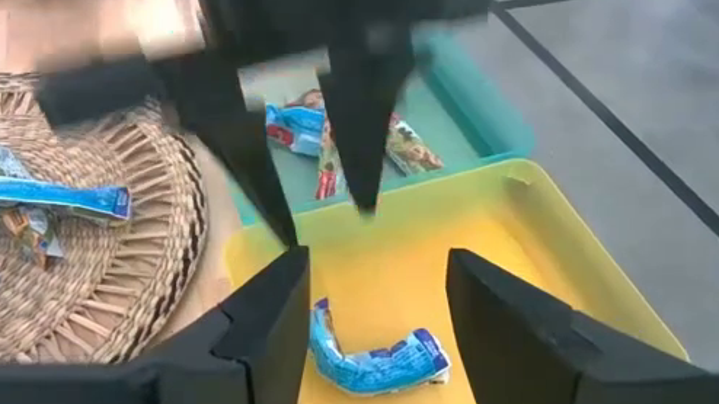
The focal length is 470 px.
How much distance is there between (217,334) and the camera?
65mm

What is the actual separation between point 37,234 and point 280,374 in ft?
1.15

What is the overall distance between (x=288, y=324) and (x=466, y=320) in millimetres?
38

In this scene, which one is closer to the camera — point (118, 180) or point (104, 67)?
point (104, 67)

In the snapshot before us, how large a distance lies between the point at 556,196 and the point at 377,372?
191mm

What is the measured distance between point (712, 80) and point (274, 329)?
2.58 meters

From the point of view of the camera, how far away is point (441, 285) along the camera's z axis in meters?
0.38

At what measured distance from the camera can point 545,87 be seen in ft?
6.30

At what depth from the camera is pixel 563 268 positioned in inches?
14.72

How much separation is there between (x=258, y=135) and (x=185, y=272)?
7.99 inches

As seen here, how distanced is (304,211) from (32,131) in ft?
0.95

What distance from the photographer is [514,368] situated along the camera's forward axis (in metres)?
0.08

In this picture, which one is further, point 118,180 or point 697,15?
point 697,15

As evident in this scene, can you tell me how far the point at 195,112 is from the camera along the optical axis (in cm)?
16.7

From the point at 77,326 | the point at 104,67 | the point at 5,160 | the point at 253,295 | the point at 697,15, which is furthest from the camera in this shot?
the point at 697,15

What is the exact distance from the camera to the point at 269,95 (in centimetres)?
47.5

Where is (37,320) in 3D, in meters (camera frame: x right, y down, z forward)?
(-0.229, 0.084, 0.321)

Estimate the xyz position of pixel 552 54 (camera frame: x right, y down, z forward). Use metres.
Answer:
(0.831, -0.640, 2.067)

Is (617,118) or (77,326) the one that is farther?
(617,118)

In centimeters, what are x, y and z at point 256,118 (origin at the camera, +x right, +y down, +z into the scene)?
(-4.2, -3.4, 18.8)

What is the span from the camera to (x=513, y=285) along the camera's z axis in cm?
8.7

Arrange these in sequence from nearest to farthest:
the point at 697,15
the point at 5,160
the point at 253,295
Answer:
the point at 253,295 → the point at 5,160 → the point at 697,15

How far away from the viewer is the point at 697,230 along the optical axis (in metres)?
1.57
